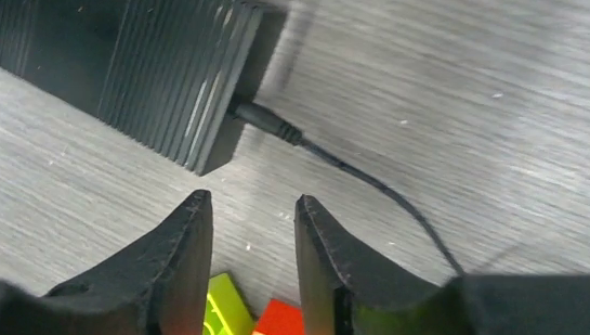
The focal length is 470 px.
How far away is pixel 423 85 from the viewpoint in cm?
17.2

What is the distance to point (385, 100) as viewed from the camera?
17.6 centimetres

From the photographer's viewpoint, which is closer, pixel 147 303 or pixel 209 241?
pixel 147 303

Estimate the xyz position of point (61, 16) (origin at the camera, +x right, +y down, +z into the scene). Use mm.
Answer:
(-90, -58, 171)

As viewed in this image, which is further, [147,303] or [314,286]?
[314,286]

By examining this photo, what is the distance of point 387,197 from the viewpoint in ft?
0.612

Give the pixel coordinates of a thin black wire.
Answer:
[274, 124]

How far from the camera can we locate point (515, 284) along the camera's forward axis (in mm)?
36

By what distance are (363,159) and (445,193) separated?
3.3cm

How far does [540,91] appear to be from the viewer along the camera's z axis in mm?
164

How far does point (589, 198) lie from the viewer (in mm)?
169

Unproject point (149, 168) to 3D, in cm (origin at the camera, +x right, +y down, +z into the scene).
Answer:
(-6.6, 0.0, 21.0)

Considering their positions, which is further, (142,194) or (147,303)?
(142,194)

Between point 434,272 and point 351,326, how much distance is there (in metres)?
0.147

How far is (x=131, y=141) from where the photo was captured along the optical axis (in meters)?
0.208

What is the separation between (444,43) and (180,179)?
12.2 centimetres

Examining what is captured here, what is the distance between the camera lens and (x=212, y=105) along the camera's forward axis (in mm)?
164

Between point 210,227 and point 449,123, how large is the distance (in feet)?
0.323
